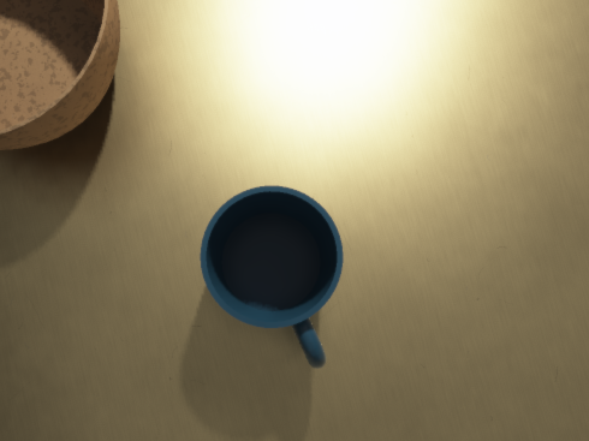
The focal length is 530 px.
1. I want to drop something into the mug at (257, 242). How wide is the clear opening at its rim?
6.5 cm
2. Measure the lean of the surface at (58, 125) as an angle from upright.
10°
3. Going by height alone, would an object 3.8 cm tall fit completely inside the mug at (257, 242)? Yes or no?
yes
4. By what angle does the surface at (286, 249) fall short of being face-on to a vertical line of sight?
0°
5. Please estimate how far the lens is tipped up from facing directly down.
7°
